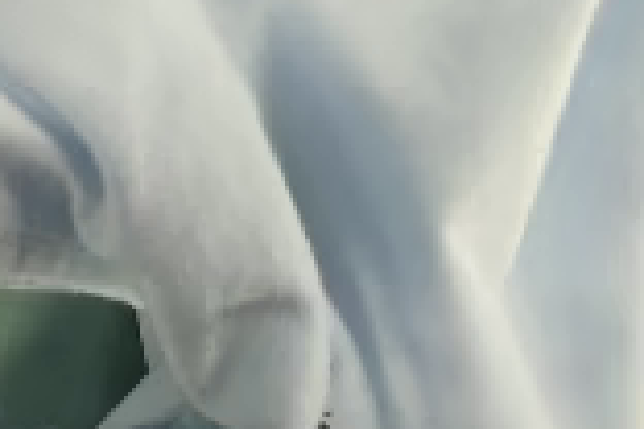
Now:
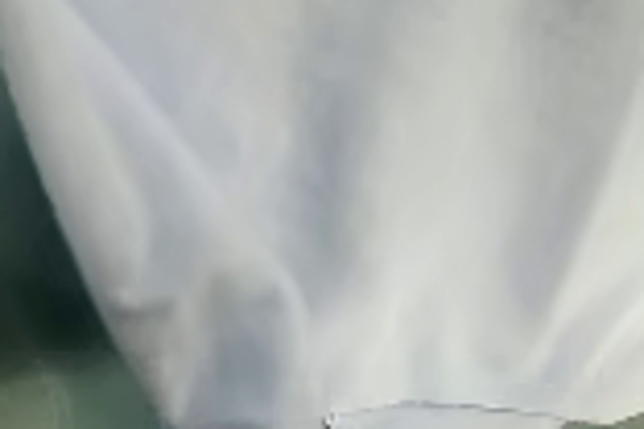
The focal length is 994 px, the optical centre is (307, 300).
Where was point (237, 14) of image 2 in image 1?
out of view
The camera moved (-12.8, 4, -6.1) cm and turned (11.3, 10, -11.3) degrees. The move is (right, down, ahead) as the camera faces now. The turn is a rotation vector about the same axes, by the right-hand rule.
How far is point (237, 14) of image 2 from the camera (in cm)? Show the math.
In image 1: out of view, so can't triangulate
Depth by eye ~ 13.9 cm
